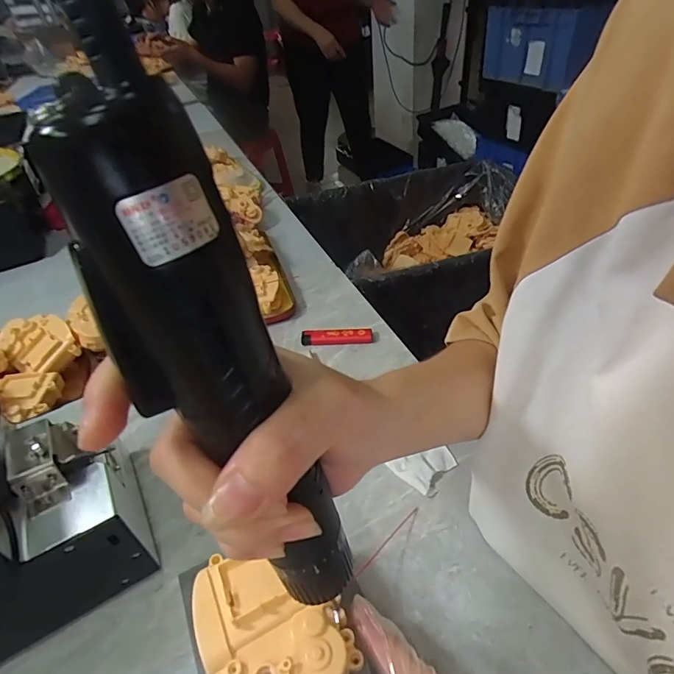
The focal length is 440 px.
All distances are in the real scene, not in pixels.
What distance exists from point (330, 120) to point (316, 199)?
1.75 m

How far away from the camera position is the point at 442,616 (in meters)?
0.28

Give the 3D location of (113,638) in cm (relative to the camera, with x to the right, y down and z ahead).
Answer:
(-14.8, 20.0, 29.3)

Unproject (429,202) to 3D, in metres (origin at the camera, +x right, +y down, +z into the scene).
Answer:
(0.226, -0.329, 1.085)

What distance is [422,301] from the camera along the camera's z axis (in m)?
0.76

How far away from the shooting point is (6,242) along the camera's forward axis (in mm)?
688

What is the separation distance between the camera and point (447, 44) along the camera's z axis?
244.6 cm

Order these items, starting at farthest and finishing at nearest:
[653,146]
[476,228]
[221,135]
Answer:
[221,135] > [476,228] > [653,146]

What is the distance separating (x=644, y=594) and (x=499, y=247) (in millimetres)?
190

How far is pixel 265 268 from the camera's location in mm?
576

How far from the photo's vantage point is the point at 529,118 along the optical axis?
163.7 centimetres

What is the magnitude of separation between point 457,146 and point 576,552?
2.08m

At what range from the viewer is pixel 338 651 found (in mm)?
220

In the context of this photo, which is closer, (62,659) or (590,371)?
(590,371)

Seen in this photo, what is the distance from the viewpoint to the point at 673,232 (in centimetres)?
17.4

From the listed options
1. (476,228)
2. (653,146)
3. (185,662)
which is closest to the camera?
(653,146)

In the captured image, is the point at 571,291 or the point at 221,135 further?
the point at 221,135

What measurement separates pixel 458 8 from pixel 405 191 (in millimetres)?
1934

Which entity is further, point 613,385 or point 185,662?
point 185,662

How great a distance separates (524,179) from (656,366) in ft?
0.43

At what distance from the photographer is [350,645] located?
0.23 meters

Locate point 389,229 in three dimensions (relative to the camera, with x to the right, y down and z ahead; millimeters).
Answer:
(129, -265, 1090)

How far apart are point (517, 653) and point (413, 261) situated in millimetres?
927
